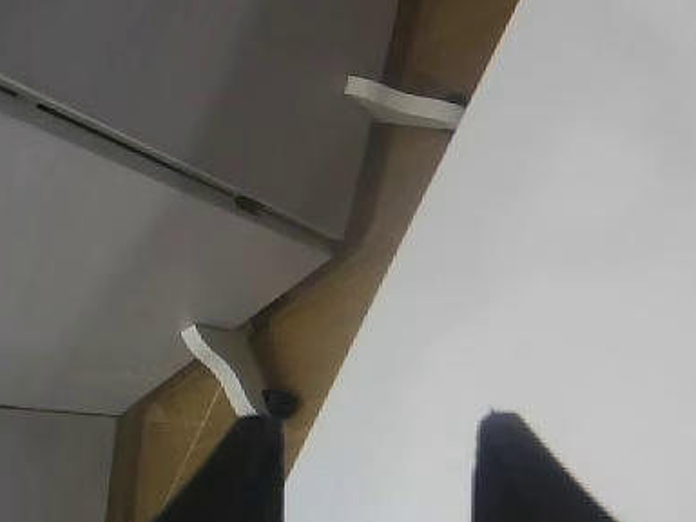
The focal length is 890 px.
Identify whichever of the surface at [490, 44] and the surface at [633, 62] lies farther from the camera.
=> surface at [490, 44]
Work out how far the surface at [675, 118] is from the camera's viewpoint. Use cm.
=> 35.4
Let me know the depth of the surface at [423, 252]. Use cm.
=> 39.7
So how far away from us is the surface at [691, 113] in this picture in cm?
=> 35.1
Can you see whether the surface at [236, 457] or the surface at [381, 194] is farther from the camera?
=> surface at [381, 194]
